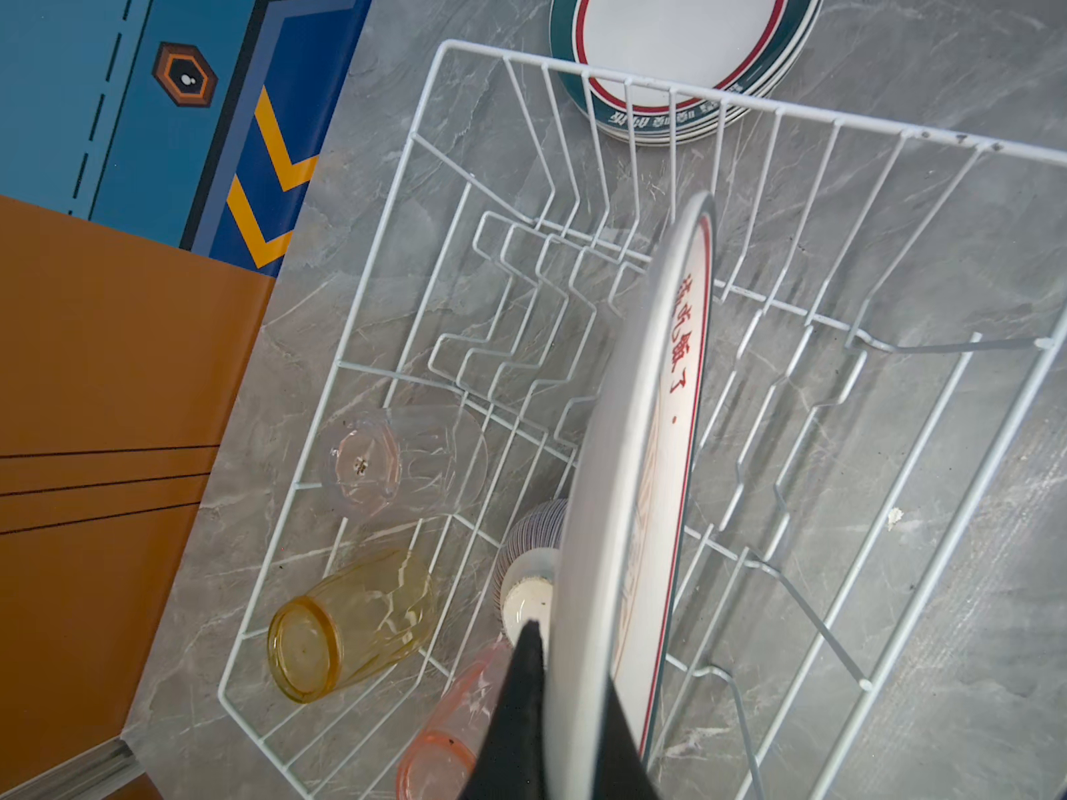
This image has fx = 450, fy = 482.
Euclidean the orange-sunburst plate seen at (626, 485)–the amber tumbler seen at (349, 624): 29.6cm.
